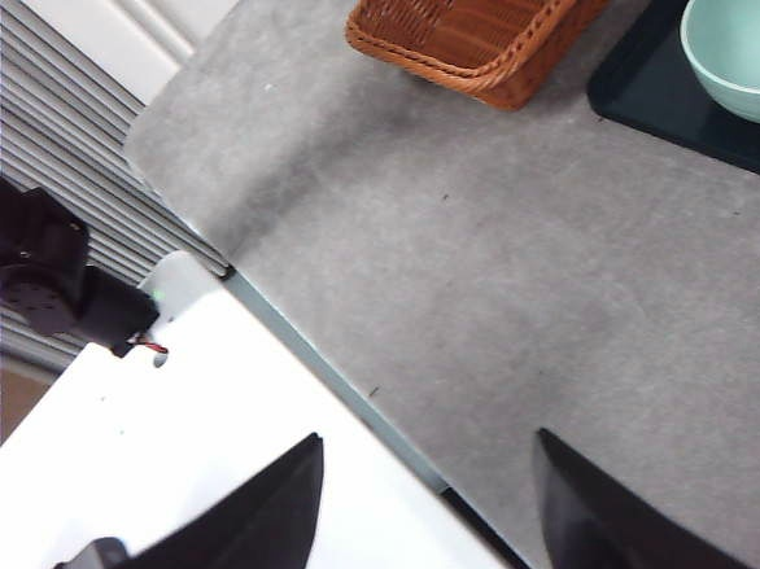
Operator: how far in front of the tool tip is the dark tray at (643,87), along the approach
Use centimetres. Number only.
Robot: 32.3
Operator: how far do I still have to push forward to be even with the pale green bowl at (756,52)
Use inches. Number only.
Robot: 11.6
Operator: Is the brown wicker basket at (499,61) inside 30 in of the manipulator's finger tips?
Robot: yep
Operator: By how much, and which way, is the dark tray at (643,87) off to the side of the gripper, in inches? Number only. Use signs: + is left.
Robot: -5.8
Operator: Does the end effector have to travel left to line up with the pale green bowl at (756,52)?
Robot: nope
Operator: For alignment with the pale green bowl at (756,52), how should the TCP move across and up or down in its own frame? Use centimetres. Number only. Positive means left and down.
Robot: [-20.6, -8.9]
